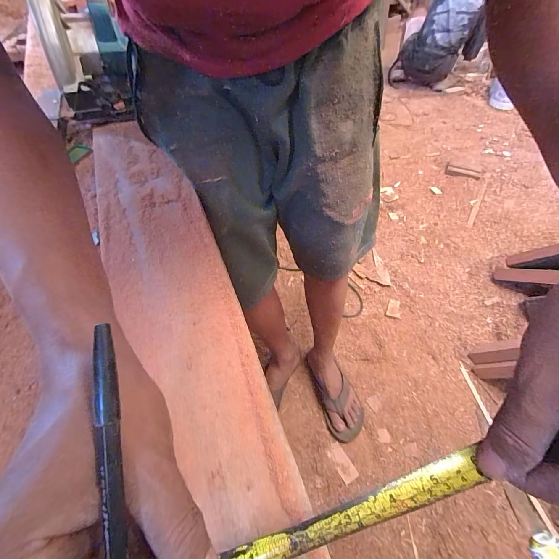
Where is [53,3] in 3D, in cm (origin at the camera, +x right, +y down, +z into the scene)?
(-34.6, -42.3, 48.0)

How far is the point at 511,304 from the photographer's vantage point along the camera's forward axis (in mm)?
1184

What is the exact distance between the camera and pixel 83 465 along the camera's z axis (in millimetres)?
127

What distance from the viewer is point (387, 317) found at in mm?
1107

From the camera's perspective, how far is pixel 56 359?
0.152 meters

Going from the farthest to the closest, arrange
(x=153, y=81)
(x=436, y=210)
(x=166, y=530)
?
(x=436, y=210) → (x=153, y=81) → (x=166, y=530)

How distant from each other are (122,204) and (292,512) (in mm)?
377

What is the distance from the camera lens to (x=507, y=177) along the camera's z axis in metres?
1.894

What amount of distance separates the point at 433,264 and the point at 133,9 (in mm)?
1288

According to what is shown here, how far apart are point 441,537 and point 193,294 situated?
86.6 centimetres

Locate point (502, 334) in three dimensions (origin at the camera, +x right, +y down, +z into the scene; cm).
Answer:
(77.5, 19.1, 108.1)

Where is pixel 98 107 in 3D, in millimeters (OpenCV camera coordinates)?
(-289, -275, 501)

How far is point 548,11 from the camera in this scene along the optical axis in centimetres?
18.5

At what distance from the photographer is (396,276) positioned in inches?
48.74

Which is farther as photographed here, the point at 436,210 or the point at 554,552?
the point at 436,210

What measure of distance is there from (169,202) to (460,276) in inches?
49.31

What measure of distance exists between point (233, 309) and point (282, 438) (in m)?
0.122

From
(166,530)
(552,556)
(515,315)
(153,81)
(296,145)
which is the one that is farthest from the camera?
(515,315)

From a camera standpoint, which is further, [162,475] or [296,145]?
[296,145]

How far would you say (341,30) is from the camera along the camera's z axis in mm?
363

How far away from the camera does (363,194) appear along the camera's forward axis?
0.528 metres

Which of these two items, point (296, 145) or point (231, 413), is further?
point (296, 145)

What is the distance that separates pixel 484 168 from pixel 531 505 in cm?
176.7
